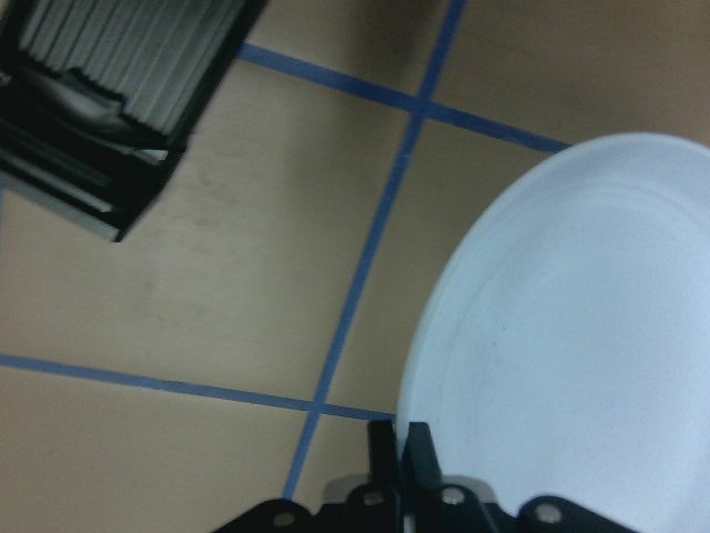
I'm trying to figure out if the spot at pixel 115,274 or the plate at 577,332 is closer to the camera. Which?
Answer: the plate at 577,332
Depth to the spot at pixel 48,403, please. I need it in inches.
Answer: 14.3 in
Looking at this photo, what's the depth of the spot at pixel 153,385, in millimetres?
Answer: 375 mm
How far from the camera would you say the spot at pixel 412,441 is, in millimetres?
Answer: 144 mm
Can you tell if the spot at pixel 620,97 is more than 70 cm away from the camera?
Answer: no
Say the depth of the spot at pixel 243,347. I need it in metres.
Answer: 0.377 m
